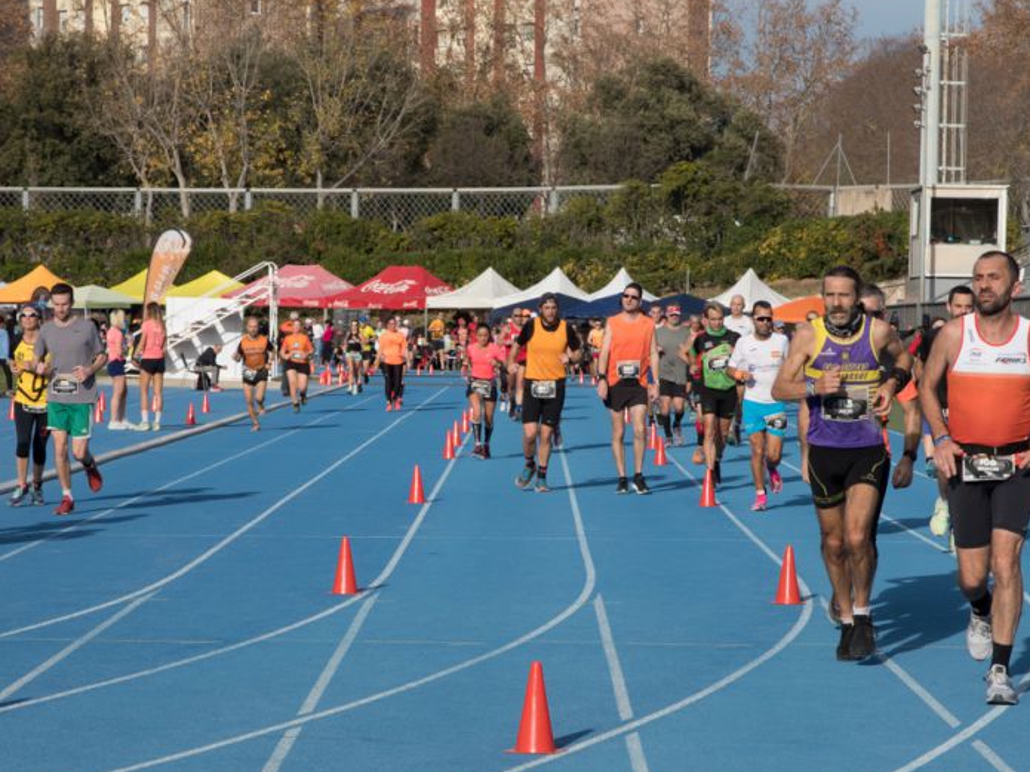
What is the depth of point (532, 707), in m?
8.719
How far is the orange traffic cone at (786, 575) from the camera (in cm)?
1346.9
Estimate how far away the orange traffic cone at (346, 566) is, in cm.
1385.2
